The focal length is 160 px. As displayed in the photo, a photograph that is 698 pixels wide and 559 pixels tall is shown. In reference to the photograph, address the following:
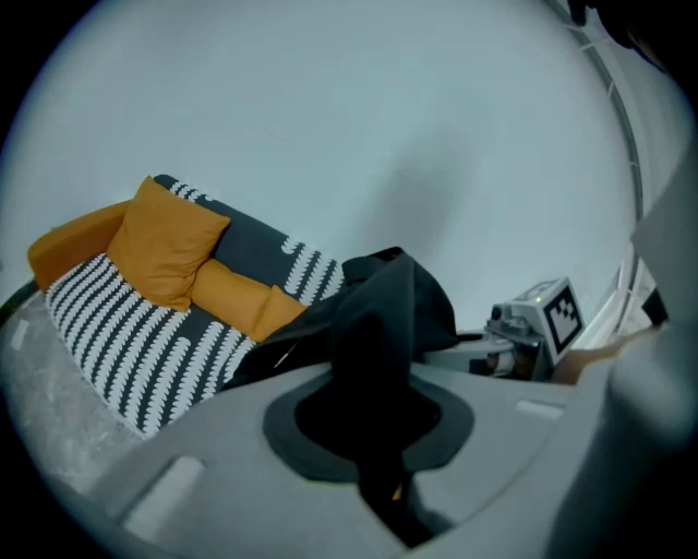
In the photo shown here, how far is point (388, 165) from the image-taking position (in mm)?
428

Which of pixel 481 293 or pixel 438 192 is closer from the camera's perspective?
pixel 438 192

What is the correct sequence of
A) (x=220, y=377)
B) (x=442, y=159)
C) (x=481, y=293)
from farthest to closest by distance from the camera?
1. (x=481, y=293)
2. (x=442, y=159)
3. (x=220, y=377)

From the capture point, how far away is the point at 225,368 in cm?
35.1

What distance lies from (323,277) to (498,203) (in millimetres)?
682

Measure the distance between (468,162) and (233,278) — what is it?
0.85 m

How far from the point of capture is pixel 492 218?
0.47m

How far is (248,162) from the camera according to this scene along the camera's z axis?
41.6cm

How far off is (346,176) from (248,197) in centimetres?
34.2

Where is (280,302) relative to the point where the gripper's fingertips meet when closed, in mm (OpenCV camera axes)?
(-245, 26, 395)

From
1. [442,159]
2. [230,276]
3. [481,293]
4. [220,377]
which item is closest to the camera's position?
[220,377]

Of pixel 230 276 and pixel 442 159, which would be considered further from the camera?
pixel 230 276

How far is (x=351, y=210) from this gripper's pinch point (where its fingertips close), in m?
0.47

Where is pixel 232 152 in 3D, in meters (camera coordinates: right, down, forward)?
(-0.402, -0.420, 0.393)

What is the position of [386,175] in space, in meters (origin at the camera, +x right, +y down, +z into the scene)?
(0.097, -0.311, 0.443)

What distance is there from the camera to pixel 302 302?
556mm

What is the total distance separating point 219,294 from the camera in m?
0.44

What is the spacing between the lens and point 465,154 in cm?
38.4

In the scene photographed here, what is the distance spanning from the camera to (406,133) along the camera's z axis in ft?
1.23

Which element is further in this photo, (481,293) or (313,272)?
(481,293)

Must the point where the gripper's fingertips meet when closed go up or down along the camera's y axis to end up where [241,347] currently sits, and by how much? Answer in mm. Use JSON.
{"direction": "down", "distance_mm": 158}

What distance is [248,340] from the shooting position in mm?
457

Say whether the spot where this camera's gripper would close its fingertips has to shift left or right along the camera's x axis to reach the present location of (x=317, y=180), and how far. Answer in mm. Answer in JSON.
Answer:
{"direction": "left", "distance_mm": 119}

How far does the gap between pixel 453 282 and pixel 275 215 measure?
0.71 metres

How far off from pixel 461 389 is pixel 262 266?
58.3 cm

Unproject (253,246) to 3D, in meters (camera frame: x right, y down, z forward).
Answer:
(-0.335, -0.108, 0.495)

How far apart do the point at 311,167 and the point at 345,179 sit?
110mm
